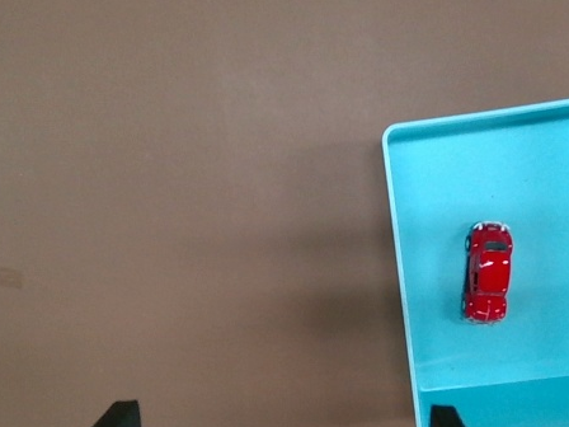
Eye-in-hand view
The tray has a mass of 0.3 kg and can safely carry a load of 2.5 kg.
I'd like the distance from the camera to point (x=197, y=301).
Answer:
581 mm, roughly.
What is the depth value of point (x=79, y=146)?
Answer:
Point (x=79, y=146) sits about 577 mm away.
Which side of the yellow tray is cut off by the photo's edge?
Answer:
The tray is blue, and its right side is cut off
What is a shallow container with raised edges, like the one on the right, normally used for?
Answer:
Holding or carrying small items
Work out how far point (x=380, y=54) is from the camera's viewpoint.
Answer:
Close to 523 mm.
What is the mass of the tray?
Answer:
0.3 kg
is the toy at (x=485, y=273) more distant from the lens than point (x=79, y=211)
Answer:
No.
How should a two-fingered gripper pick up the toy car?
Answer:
Grip it gently by its sides
